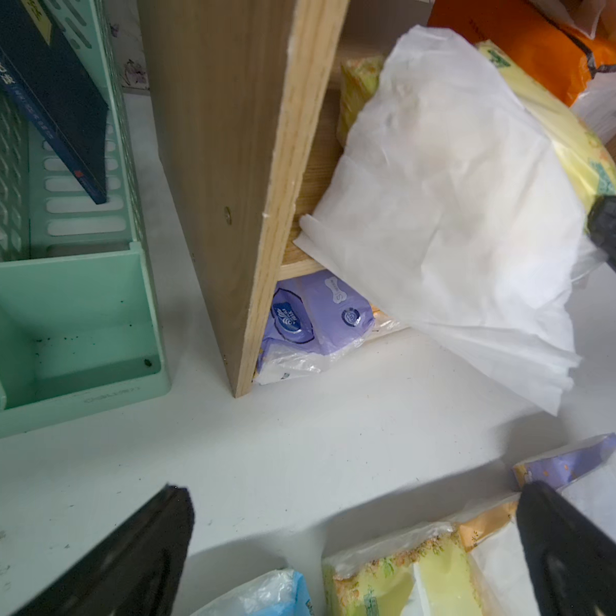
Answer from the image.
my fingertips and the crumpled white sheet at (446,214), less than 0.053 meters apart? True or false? false
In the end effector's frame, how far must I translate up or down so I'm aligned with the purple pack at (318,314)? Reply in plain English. Move 0.035 meters down.
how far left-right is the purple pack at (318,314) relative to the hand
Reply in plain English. I'd say 0.030 meters to the left.
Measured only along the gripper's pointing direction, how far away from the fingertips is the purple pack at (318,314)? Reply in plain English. 0.166 meters more.
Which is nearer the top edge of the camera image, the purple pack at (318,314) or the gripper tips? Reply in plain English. The purple pack at (318,314) is nearer the top of the camera image than the gripper tips.
